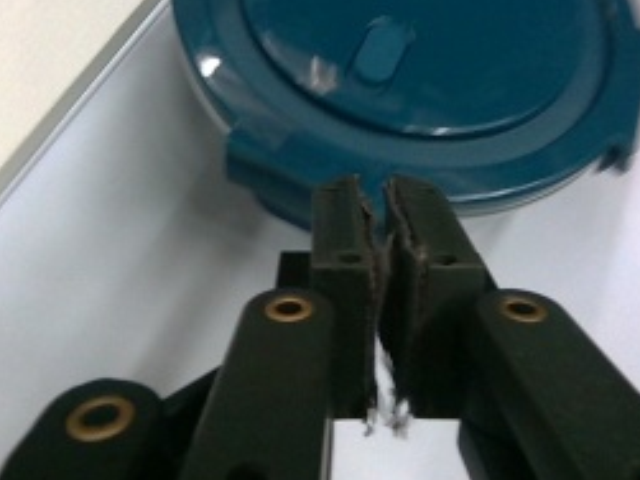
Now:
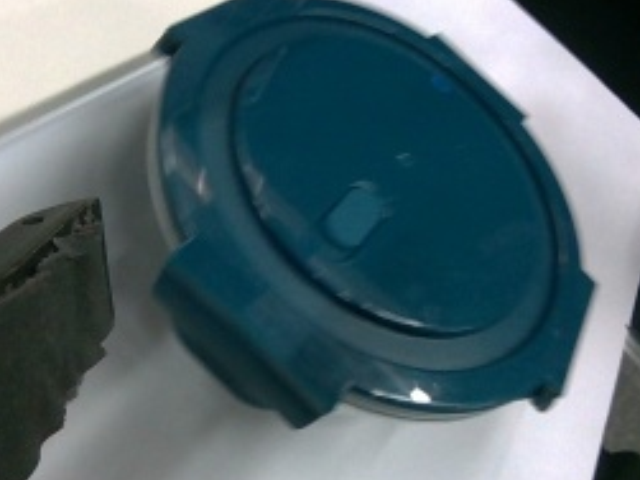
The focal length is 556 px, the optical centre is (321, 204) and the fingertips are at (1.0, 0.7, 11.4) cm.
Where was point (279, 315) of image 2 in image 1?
[336, 161]
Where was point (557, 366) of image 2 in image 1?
[625, 123]
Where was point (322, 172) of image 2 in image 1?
[339, 23]
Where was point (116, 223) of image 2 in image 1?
[192, 143]
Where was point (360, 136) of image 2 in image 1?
out of view
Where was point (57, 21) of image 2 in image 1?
out of view
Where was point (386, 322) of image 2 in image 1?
[436, 136]
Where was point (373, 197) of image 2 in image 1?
[394, 28]
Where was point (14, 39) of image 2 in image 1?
[52, 13]
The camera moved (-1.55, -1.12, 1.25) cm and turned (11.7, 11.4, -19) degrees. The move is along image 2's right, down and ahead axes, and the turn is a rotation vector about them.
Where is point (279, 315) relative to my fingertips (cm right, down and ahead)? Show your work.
Same point in image 1: (336, 161)
Lens distortion: small
Corrected for the turn = (336, 161) rotated by (-11.7, -11.4, 19) degrees = (220, 262)
Shift in x = 220 - 279 = -59 px
Pixels from centre = 220 - 321 = -101 px
Depth = (focal length · move right - pixels from centre · move ahead) / shift = (556 · (-1.55) - (-101) · 1.25) / (-59) = (-861.8 - (-126.25)) / (-59) = -735.55 / (-59) = 12.5 cm
Right of the camera = (x - centre x) · depth / focal length = (279 - 321) · 12.5 / 556 = -0.9 cm
Down from the camera = (y - centre y) · depth / focal length = (315 - 204) · 12.5 / 556 = 2.5 cm
From the fingertips = (right, down, depth) - fingertips = (-0.9, 2.5, 12.5) - (1.0, 0.7, 11.4) = (-1.9, 1.8, 1.1) cm
Would the fingertips close on that exact spot? no
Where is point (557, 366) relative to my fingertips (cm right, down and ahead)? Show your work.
Same point in image 1: (625, 123)
Lens distortion: small
Corrected for the turn = (625, 123) rotated by (-11.7, -11.4, 19) degrees = (488, 316)
Shift in x = 488 - 557 = -69 px
Pixels from centre = 488 - 321 = 167 px
Depth = (focal length · move right - pixels from centre · move ahead) / shift = (556 · (-1.55) - 167 · 1.25) / (-69) = (-861.8 - 208.75) / (-69) = -1070.55 / (-69) = 15.5 cm
Right of the camera = (x - centre x) · depth / focal length = (557 - 321) · 15.5 / 556 = 6.6 cm
Down from the camera = (y - centre y) · depth / focal length = (366 - 204) · 15.5 / 556 = 4.5 cm
From the fingertips = (right, down, depth) - fingertips = (6.6, 4.5, 15.5) - (1.0, 0.7, 11.4) = (5.6, 3.8, 4.1) cm
Would the fingertips close on that exact spot? no
